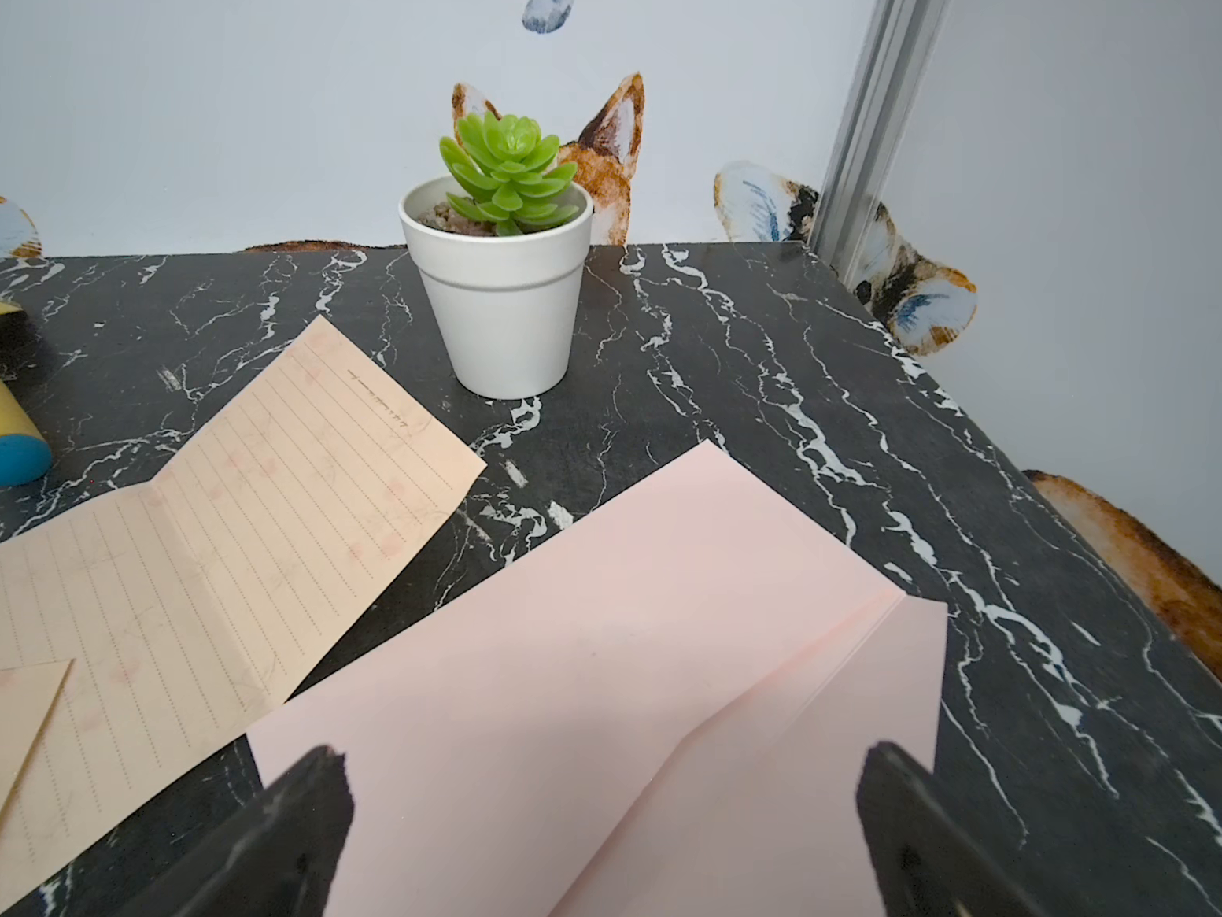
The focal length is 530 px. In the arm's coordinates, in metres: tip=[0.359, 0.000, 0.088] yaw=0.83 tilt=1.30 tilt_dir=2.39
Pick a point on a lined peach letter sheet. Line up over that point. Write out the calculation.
Lined peach letter sheet: at (199, 582)
Going straight down, the gripper lands at: (597, 879)
Error right in the image ≈ -0.155 m
Error up in the image ≈ 0.085 m
Image right, in the arm's axes = (cos(yaw), sin(yaw)) = (cos(0.83), sin(0.83)) = (0.675, 0.738)
Image up, in the arm's axes = (-sin(yaw), cos(yaw)) = (-0.738, 0.675)
Move = error right × image right + error up × image up = -0.155 × (0.675, 0.738) + 0.085 × (-0.738, 0.675) = (-0.167, -0.057) m
New position = tip + move = (0.359, 0.000) + (-0.167, -0.057) = (0.192, -0.057) m
Distance to move = √((-0.167)² + (-0.057)²) = 0.176 m
Lined up before the move (within 0.02 m)? 0.176 ≥ 0.02, so no
